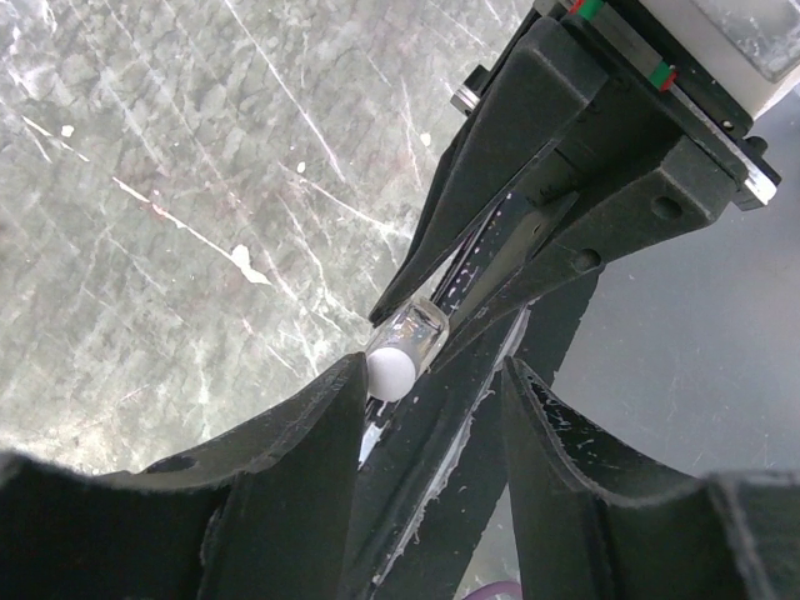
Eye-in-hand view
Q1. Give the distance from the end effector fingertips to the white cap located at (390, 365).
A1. I estimate 1.2 centimeters.

